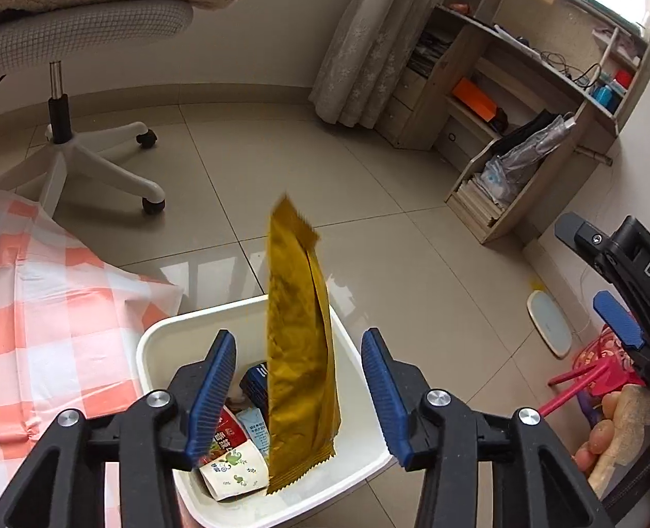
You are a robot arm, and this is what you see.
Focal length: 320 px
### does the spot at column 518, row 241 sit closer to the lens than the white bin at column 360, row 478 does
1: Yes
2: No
2

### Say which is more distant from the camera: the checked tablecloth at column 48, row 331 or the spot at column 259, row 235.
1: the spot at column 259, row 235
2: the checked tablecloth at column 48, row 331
1

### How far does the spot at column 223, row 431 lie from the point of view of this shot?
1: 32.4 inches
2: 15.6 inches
2

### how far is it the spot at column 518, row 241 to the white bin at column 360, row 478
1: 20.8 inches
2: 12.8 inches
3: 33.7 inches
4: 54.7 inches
4

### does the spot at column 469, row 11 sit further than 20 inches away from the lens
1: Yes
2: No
1

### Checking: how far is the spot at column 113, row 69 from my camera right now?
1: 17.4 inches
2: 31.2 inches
2

